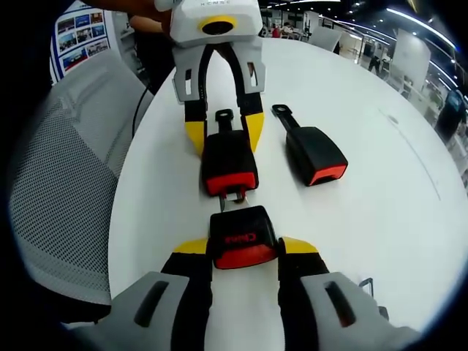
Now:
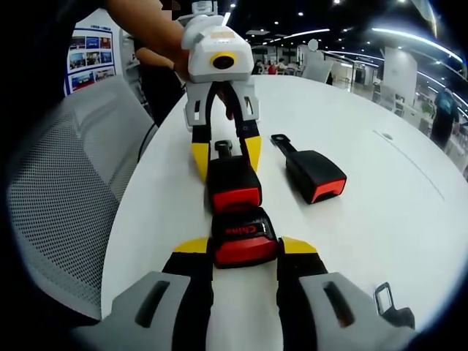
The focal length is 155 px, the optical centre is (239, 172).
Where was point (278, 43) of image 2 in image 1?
[283, 7]
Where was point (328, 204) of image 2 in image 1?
[326, 187]
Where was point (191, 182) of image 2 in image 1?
[187, 156]
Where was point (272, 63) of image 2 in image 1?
[276, 27]
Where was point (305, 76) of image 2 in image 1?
[311, 42]
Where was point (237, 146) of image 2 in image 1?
[238, 119]
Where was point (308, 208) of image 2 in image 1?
[305, 189]
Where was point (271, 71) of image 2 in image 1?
[275, 34]
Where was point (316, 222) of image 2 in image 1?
[312, 206]
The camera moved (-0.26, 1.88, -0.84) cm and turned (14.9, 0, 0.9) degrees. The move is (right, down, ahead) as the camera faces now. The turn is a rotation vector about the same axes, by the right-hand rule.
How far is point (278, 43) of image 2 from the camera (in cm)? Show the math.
In image 1: (283, 7)
Lens distortion: too large to triangulate
Estimated depth ≈ 449.7 cm
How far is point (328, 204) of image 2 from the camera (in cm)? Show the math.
In image 1: (326, 187)
Lens distortion: too large to triangulate
Estimated depth ≈ 15.7 cm
